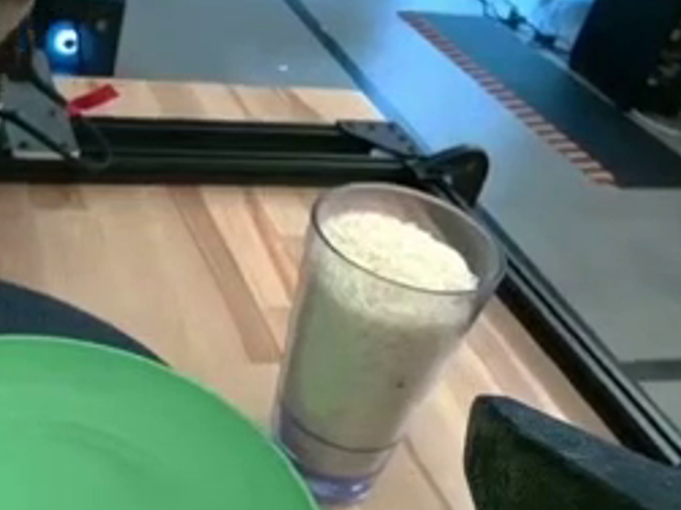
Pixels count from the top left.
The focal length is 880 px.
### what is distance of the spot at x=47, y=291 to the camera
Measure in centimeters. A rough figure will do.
I'd estimate 52 centimeters.

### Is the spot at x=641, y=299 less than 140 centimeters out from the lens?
no

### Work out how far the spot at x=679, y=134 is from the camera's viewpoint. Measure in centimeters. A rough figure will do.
Somewhere near 350 centimeters.

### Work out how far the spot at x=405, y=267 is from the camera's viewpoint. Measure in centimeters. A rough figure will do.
About 40 centimeters.

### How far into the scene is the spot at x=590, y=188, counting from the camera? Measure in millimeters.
About 2903 millimeters.

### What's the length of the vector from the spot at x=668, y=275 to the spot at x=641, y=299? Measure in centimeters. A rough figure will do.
Close to 20 centimeters.

